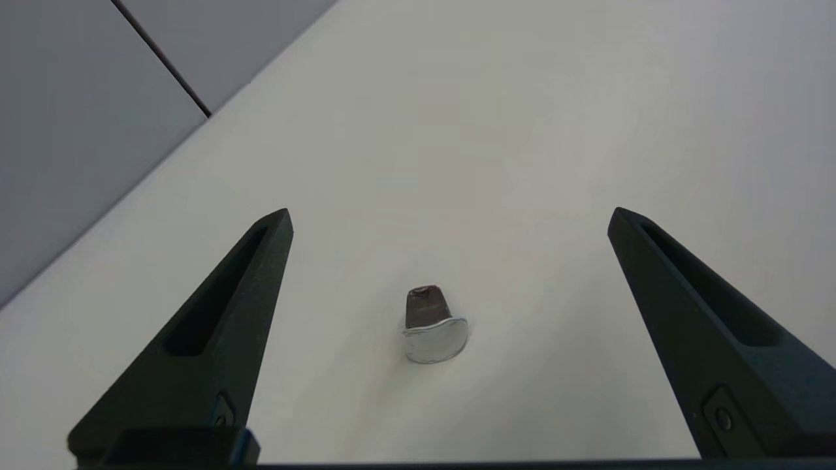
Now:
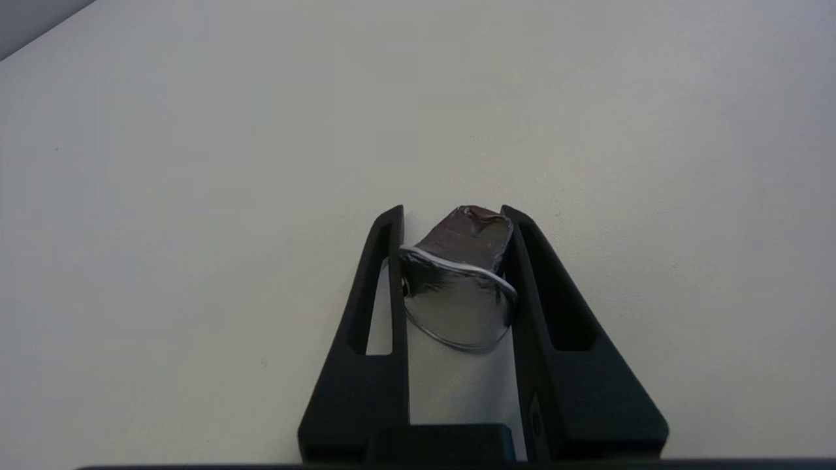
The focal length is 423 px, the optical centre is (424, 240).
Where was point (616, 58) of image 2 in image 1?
[471, 182]
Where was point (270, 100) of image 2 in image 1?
hidden
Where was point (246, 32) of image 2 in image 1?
[246, 189]
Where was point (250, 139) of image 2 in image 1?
hidden
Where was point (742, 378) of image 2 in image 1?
[540, 368]
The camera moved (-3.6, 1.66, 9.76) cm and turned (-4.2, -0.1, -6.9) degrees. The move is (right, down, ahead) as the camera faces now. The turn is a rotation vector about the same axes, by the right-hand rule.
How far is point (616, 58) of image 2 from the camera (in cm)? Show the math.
Match in image 1: (471, 182)
Lens distortion: small
Corrected for the turn = (471, 182) rotated by (4.2, 0.1, 6.9) degrees = (481, 156)
Disparity in x = 481 - 616 = -135 px
Pixels from centre = 481 - 424 = 57 px
Depth = (focal length * move right - pixels from centre * move ahead) / disparity = (423 * (-3.6) - 57 * 9.76) / (-135) = (-1522.8 - 556.32) / (-135) = -2079.12 / (-135) = 15.4 cm
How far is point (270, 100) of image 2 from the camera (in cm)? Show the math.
Match in image 1: hidden, so can't triangulate
Depth: about 15.2 cm
